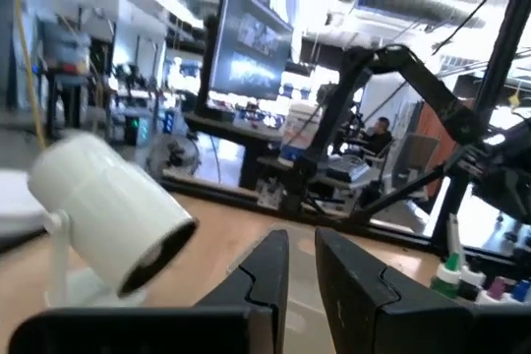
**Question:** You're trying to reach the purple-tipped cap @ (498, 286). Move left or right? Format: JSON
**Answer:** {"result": "right"}

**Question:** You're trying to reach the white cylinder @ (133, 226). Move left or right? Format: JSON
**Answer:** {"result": "left"}

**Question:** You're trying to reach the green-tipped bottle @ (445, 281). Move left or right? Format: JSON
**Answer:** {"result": "right"}

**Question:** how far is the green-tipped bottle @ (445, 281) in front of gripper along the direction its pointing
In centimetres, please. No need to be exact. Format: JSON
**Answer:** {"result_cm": 25}

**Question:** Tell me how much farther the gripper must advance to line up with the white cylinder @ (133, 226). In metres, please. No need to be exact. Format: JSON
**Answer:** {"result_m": 0.15}

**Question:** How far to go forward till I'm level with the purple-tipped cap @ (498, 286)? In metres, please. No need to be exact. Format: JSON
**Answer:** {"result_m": 0.20}

